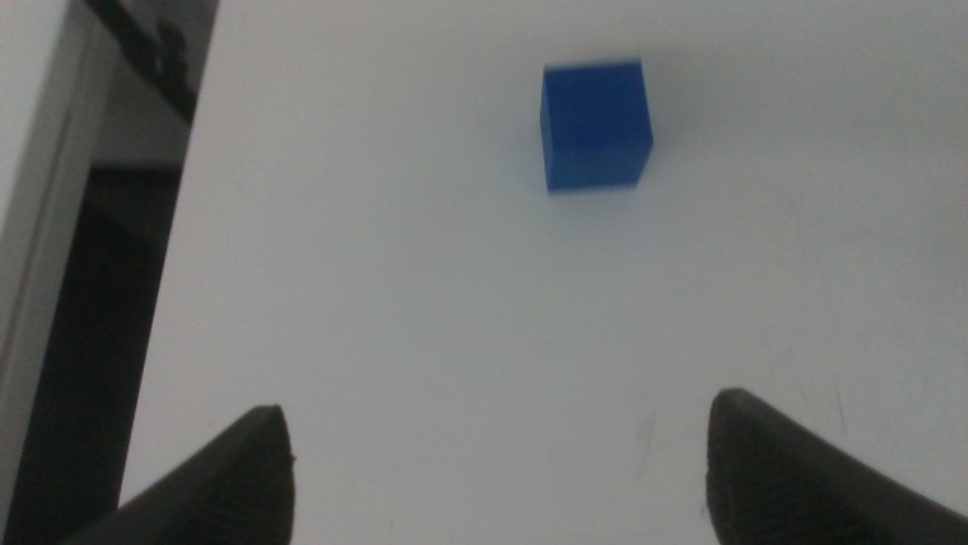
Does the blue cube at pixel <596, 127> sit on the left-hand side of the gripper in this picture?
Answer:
nope
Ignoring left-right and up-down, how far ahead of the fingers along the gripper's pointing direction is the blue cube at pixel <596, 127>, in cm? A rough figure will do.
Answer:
23
